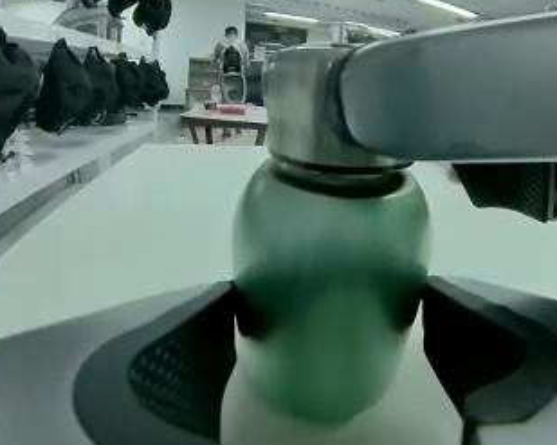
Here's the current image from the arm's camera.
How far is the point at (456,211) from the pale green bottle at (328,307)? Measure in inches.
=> Around 11.6 inches, point to point.
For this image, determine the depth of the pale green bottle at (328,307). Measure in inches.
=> It's roughly 3.6 inches from the lens.
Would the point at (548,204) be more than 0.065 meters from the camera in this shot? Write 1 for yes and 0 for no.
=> 1
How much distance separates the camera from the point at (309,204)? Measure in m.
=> Depth: 0.080 meters.
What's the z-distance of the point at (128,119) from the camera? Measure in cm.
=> Roughly 158.0 centimeters from the viewpoint.
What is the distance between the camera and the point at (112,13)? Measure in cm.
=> Looks like 83.8 centimeters.
